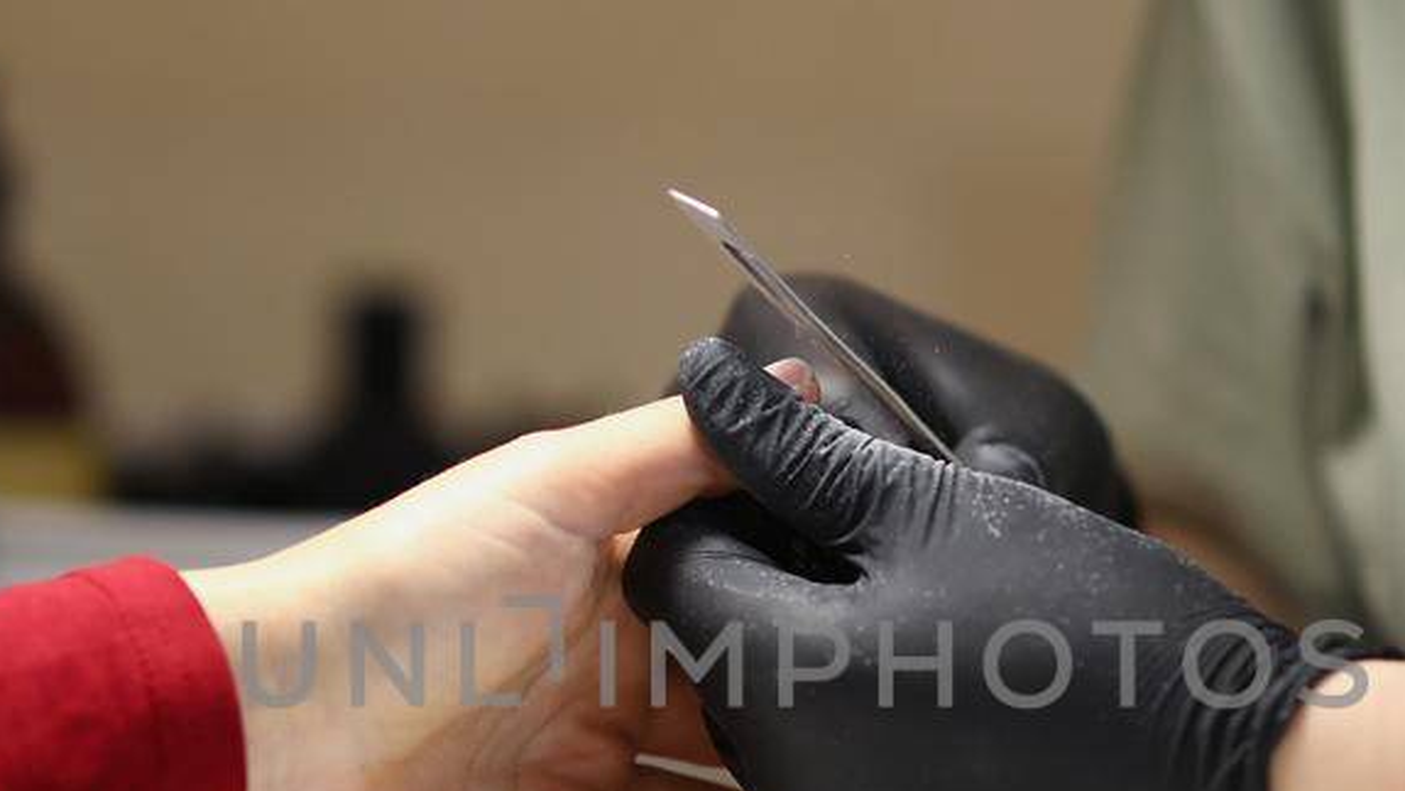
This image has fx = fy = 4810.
[request] Along the viewing direction, how far away is the black nitrile glove at [1017, 696]? I need it in cm. A rough figure will do.
[reply] 104 cm
